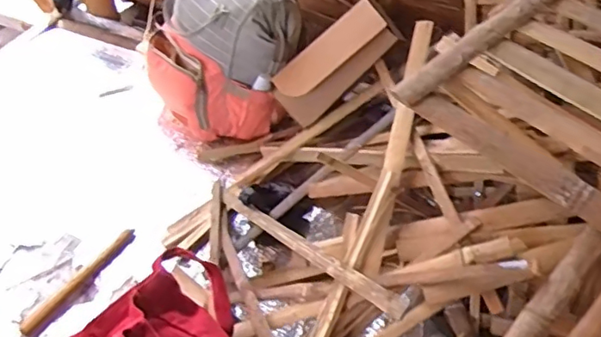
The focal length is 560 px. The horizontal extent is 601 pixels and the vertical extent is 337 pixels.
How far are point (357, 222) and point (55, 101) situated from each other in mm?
886

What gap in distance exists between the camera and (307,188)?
96.3cm

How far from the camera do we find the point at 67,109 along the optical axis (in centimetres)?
136.5

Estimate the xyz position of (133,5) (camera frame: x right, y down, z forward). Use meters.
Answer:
(-0.506, -0.500, 1.682)

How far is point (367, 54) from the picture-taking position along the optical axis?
1018mm

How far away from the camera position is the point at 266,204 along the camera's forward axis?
0.98 m

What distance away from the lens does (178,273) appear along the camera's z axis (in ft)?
3.24

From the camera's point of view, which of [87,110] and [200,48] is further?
[87,110]

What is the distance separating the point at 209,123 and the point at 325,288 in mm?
524

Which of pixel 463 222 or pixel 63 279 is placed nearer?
pixel 463 222

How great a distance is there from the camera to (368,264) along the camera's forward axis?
0.83m

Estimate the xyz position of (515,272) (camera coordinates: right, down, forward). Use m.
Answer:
(0.277, 0.131, 0.716)

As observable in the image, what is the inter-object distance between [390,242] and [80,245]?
1.826 ft

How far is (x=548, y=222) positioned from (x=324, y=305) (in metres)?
0.35

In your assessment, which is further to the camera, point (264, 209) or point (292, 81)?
point (292, 81)

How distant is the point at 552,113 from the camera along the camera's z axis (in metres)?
0.79

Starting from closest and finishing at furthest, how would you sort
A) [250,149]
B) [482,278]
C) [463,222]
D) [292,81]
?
[482,278]
[463,222]
[292,81]
[250,149]

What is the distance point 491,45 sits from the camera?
865mm

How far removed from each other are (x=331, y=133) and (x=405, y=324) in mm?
478

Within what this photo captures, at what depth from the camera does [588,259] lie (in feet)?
2.26

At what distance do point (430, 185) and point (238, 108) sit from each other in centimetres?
47.5

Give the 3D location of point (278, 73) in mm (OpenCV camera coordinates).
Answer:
(-41, -191, 1095)

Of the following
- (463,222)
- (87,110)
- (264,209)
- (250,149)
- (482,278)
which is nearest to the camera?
(482,278)
